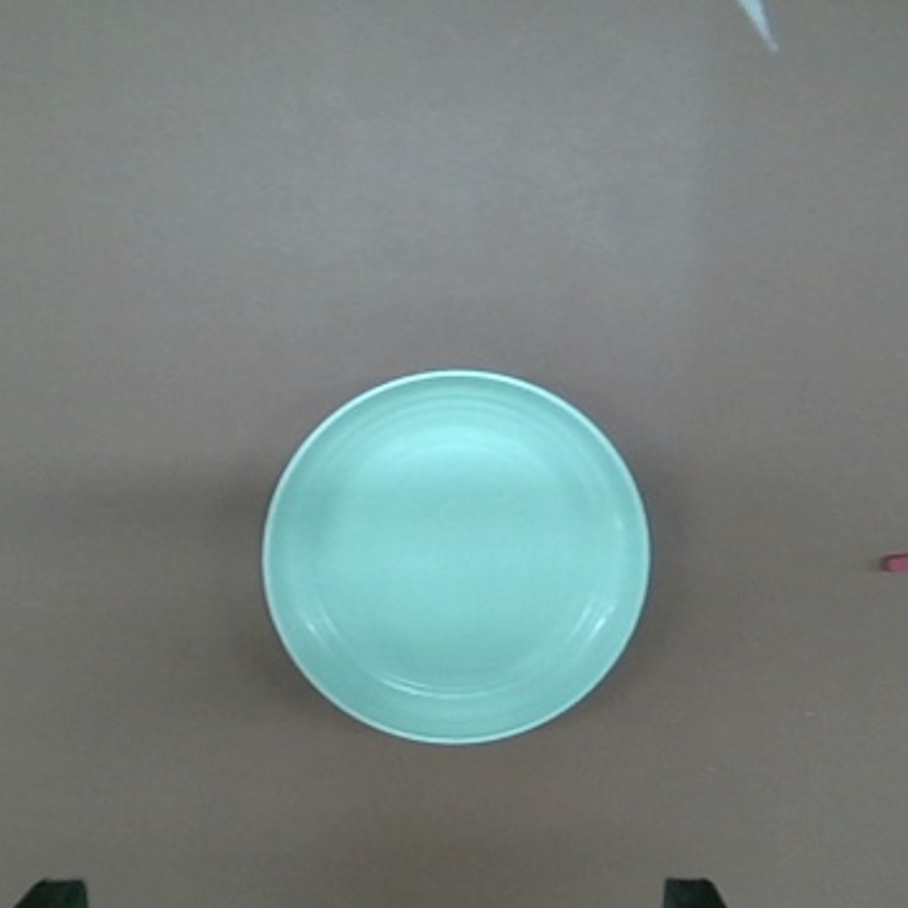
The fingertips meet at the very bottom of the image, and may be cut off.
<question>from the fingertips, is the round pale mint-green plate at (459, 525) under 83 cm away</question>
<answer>yep</answer>
